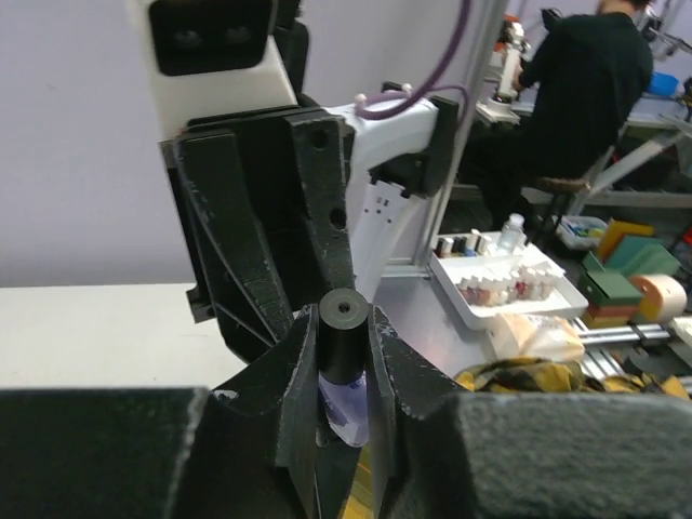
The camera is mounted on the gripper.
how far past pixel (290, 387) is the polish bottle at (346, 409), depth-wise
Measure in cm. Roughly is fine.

6

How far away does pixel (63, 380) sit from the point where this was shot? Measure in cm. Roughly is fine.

61

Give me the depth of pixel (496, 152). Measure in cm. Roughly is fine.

193

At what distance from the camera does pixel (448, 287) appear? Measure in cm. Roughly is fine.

85

